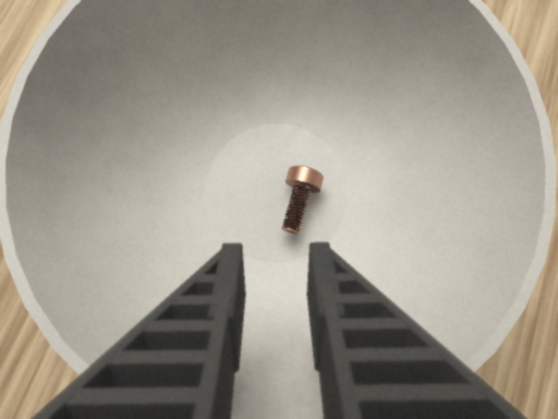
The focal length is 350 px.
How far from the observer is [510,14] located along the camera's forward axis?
0.175 meters

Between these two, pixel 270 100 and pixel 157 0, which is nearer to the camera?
pixel 157 0

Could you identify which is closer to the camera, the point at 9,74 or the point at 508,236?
the point at 508,236

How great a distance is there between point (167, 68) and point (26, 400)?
0.144 meters

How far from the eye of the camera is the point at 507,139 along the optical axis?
4.32 inches

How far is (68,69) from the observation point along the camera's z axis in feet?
0.367

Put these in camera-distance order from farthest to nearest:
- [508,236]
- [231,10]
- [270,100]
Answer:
[270,100] > [231,10] > [508,236]

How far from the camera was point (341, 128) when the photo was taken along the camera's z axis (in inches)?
6.13

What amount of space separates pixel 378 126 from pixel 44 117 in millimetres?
122

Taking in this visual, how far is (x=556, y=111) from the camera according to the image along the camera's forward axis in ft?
0.540

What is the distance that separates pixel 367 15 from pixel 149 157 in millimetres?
101

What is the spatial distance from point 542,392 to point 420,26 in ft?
0.494

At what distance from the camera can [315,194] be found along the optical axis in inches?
5.97

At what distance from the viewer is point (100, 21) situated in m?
0.114

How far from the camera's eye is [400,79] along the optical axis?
137 millimetres

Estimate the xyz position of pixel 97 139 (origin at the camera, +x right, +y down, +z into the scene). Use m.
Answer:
(-0.066, -0.025, 0.126)

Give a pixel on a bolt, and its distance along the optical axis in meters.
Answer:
(302, 188), 0.141 meters

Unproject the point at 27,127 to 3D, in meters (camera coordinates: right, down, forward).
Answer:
(-0.074, -0.024, 0.103)

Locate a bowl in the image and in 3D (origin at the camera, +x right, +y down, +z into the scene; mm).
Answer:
(215, 142), at (-28, -30, 155)
